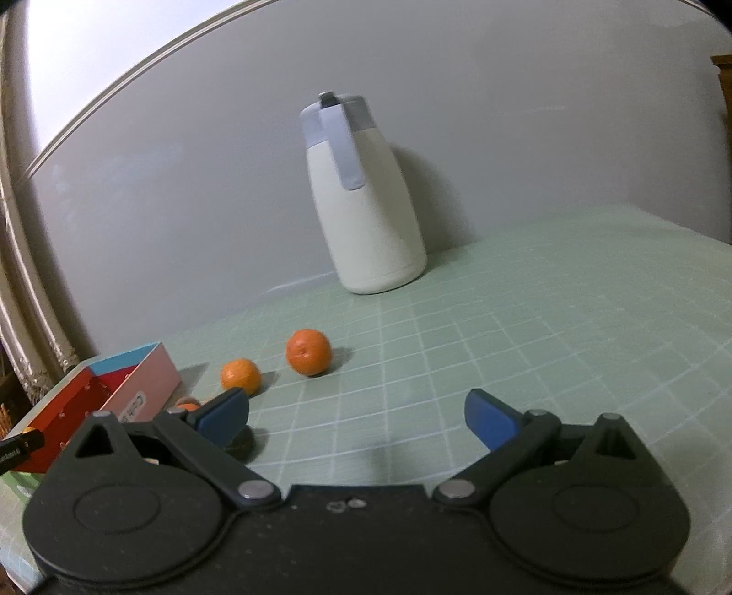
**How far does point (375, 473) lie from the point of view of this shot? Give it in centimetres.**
I'd estimate 18.7 cm.

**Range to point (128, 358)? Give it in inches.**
Estimated at 14.8 in.

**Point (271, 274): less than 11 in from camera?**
No

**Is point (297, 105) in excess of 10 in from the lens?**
Yes

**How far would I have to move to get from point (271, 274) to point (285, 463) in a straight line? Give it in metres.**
That's roughly 0.422 m.

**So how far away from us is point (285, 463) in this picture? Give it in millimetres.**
The camera is 215 mm from point (285, 463).

